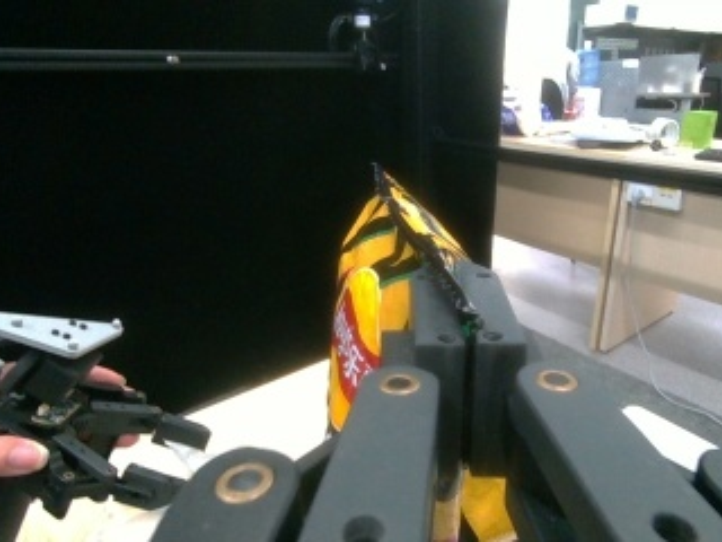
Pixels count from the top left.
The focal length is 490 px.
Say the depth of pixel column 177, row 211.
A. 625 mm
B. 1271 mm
B
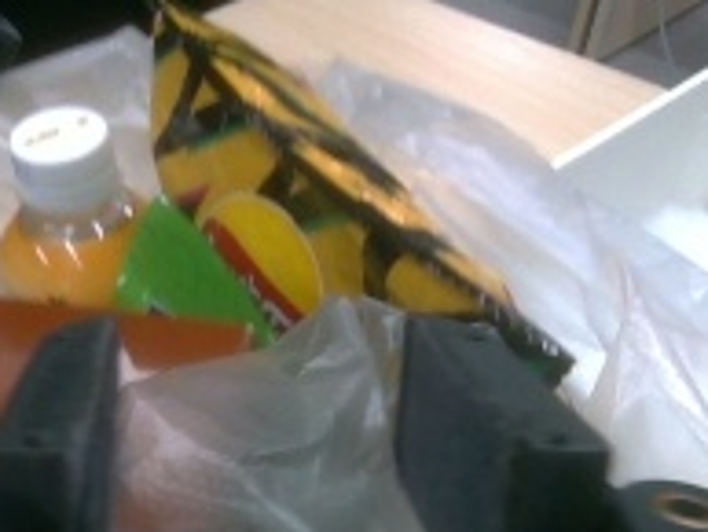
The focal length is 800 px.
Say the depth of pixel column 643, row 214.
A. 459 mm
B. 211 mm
A
